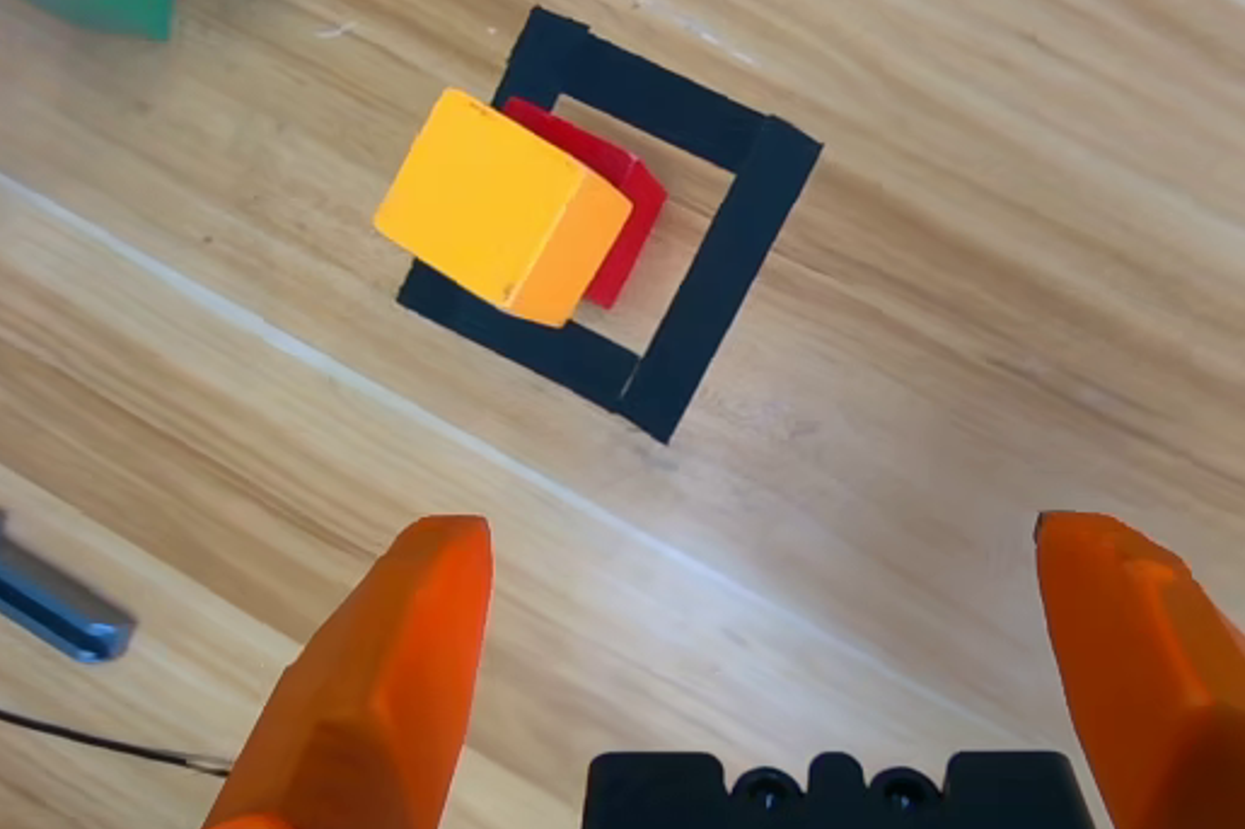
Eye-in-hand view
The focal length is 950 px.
**If the arm is centered on the yellow cube at x=504, y=211 and needs to be centered on the tape square, does it move left or right in the camera view?**
right

**Suppose the camera faces due south. Is the yellow cube at x=504, y=211 on the west or east side of the tape square?**
east

